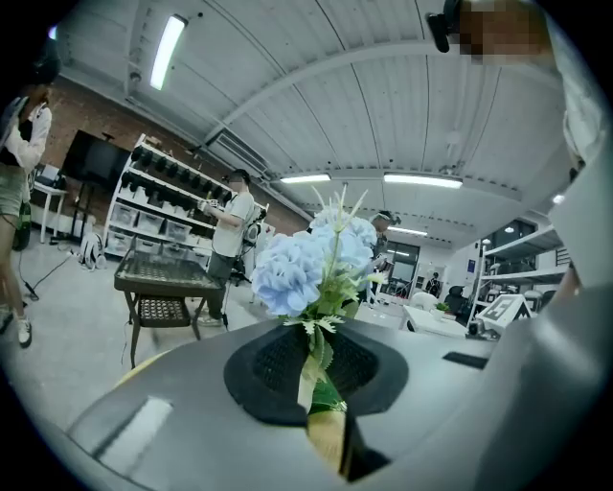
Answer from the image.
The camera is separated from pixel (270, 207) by 437.6 cm.
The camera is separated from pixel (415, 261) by 439.1 cm.
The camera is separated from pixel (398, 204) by 330.0 cm.
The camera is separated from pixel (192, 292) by 69.8 cm.
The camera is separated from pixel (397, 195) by 292.0 cm.
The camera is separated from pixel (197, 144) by 227.9 cm.
